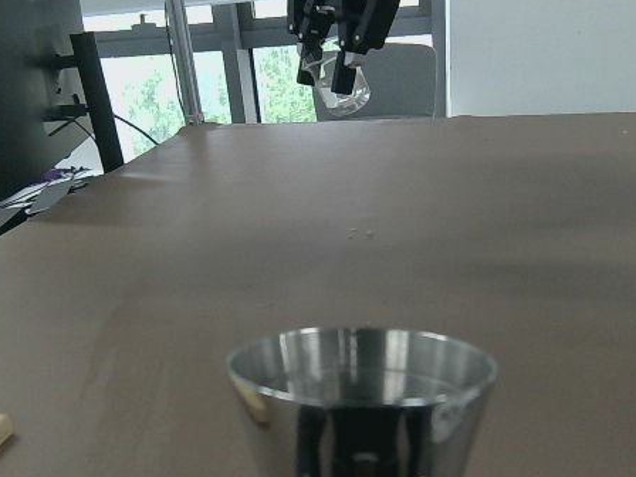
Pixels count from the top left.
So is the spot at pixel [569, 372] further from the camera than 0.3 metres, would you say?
yes
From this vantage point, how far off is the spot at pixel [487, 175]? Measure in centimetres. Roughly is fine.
Looks like 95 centimetres.
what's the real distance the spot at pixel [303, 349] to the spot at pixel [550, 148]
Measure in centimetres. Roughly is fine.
About 100 centimetres.
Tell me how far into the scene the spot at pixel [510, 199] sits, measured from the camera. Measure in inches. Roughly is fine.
I'd say 34 inches.
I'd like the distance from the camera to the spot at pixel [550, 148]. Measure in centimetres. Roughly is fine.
Maybe 105 centimetres.
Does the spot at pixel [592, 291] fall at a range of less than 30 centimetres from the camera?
no
